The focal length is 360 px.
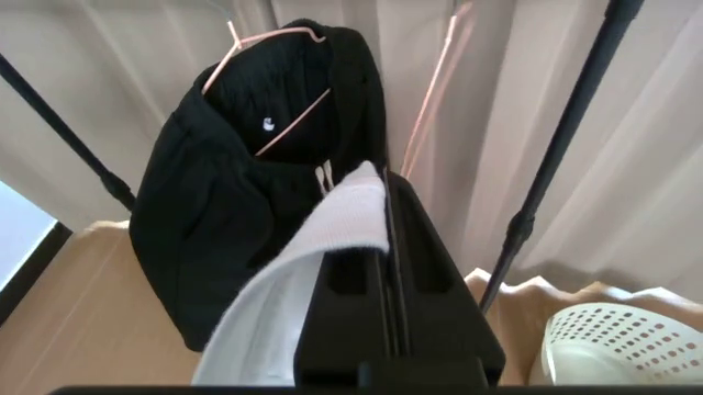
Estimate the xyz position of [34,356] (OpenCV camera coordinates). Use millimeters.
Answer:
(-1245, 612, 1392)

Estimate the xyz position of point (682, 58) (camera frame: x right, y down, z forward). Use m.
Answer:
(0.537, -0.231, 0.571)

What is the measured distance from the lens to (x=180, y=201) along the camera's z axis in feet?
1.43

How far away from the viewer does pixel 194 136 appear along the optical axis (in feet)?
1.36

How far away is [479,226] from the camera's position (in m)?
1.08

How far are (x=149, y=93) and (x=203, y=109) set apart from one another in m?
0.60

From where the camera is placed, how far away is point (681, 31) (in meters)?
0.54

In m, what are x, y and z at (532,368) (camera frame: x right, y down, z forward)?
(0.579, 0.534, 1.131)

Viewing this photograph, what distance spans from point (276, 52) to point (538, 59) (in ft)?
1.52

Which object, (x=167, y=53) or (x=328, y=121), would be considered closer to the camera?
(x=328, y=121)

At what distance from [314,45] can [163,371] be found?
1.34 meters

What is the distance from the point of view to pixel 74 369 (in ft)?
4.41

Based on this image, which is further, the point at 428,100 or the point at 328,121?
the point at 428,100

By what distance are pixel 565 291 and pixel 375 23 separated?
1185mm

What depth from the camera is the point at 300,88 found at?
51.5 centimetres

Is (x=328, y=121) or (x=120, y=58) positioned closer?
(x=328, y=121)

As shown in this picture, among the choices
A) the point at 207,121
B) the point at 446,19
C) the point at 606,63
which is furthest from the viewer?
the point at 446,19

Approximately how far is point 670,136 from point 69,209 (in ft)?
6.96

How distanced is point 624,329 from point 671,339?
0.345 ft

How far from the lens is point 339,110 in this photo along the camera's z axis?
54.1 centimetres

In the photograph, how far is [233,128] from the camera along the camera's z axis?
0.43m

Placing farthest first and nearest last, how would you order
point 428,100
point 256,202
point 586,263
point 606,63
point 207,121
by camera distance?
point 586,263 > point 428,100 > point 256,202 > point 207,121 > point 606,63

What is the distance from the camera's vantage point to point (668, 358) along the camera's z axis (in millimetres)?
989
